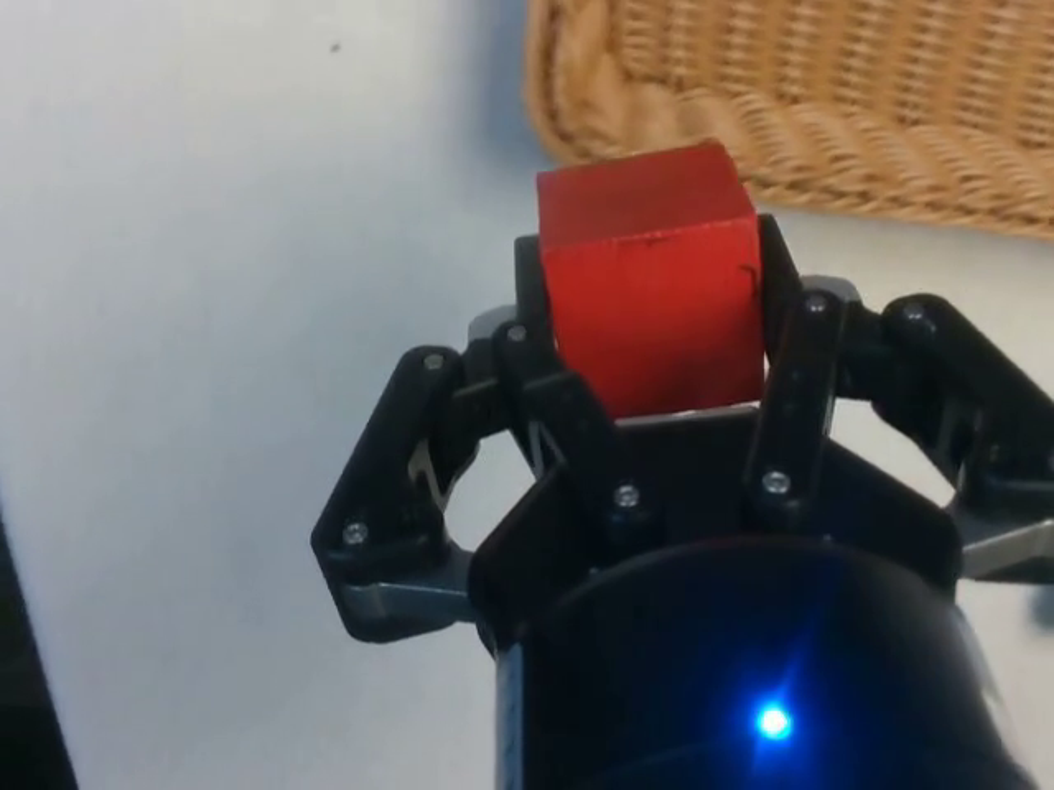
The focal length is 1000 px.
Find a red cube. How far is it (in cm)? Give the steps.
Position in the image: (651, 270)
Opposite edges: (548, 302), (761, 266)
Size in pixels = sqrt((761 - 548)^2 + (302 - 266)^2) = 216 px
Actual size: about 4.1 cm
Depth = focal length * actual size / size in pixels = 1000 * 4.1 / 216 = 19.0 cm
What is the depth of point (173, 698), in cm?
51.6
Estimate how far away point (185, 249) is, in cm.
42.1
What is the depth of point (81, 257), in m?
0.421
